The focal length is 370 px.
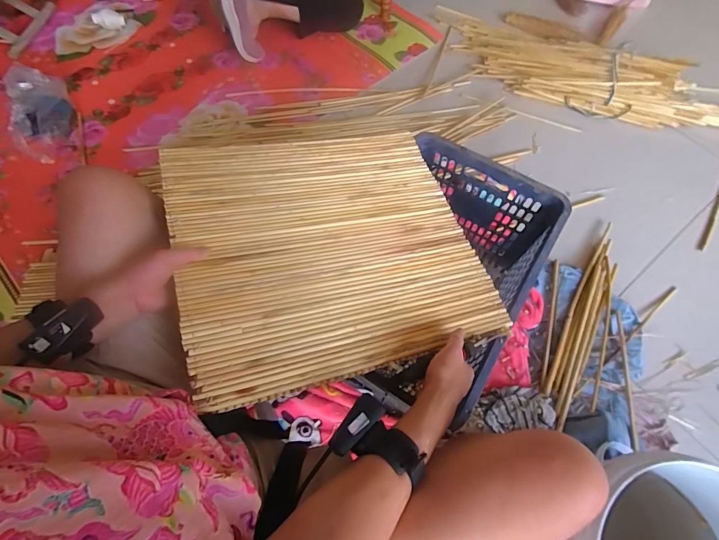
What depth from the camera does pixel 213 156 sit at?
0.627 meters

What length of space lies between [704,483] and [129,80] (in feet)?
5.675

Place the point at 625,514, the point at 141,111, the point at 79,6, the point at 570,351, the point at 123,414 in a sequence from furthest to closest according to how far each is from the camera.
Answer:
1. the point at 79,6
2. the point at 141,111
3. the point at 570,351
4. the point at 625,514
5. the point at 123,414

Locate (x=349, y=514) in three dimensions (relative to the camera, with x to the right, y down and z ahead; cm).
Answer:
(-0.9, 22.1, 33.6)

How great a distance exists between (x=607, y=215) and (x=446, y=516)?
3.355 ft

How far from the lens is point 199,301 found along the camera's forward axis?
19.23 inches

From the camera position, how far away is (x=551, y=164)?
1.136m

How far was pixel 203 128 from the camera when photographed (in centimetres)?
115.4

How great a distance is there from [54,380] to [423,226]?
52.8 centimetres

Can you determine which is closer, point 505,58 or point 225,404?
point 225,404

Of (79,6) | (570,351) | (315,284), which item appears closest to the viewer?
(315,284)

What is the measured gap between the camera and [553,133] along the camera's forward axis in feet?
3.926

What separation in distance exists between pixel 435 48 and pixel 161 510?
1.538 m

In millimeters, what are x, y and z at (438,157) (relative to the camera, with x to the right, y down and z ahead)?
(175, -249, 824)

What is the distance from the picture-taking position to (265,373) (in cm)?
45.7

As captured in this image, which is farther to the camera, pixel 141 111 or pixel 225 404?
pixel 141 111

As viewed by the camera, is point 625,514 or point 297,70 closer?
point 625,514

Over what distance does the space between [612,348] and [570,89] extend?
2.799ft

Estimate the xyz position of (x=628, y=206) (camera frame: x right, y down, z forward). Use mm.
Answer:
(775, -183, 1071)

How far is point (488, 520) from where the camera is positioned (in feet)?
1.107

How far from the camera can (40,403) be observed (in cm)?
27.4

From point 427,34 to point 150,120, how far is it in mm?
1016

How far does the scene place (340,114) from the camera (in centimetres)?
119.9
